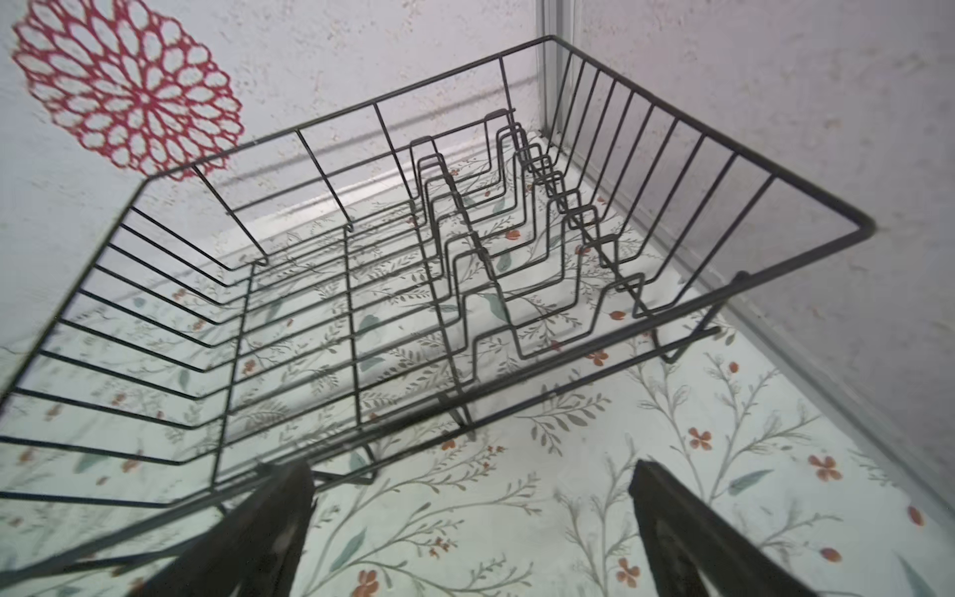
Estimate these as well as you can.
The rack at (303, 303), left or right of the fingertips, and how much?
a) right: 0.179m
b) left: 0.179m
b) left: 0.179m
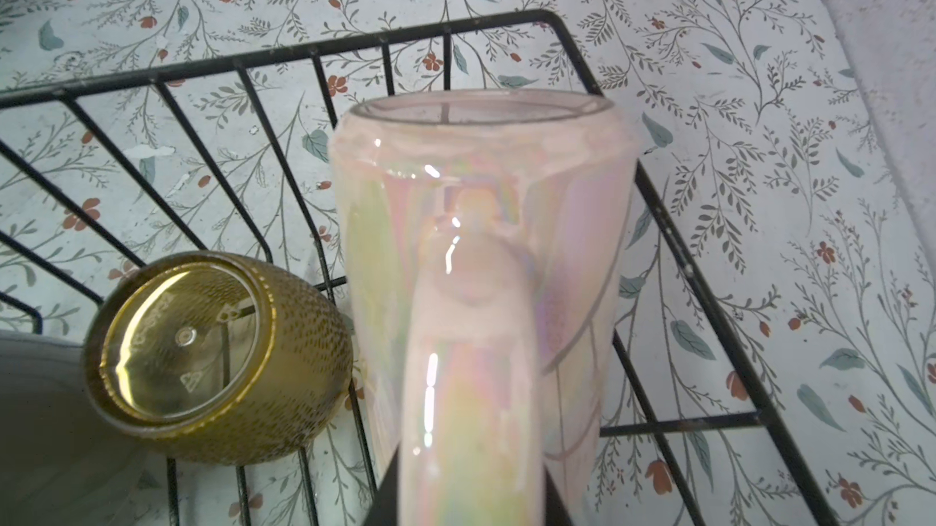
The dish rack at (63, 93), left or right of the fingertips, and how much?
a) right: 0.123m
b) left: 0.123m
b) left: 0.123m
